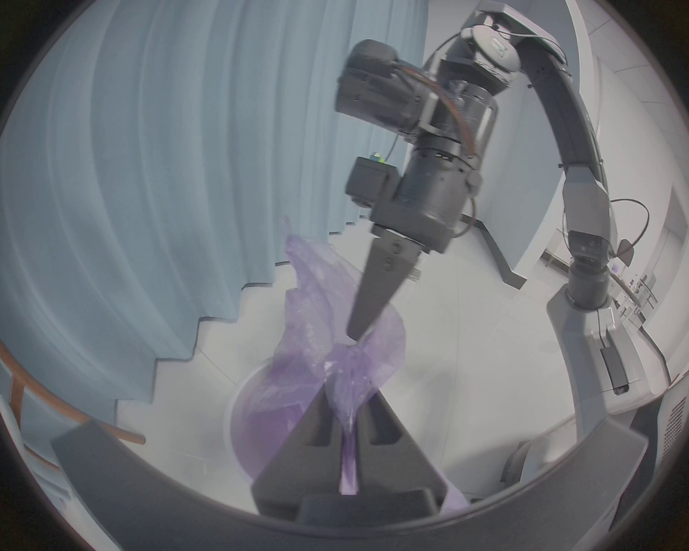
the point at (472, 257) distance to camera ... 117.2 centimeters.
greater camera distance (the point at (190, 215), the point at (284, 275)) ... The point at (284, 275).
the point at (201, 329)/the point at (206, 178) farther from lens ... The point at (201, 329).
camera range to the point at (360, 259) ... 94.8 centimeters.
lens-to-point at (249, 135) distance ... 37.3 centimeters.
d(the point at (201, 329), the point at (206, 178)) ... 47.4 centimeters.
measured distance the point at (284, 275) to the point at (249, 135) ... 54.2 centimeters.
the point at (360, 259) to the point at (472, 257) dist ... 86.8 centimeters.
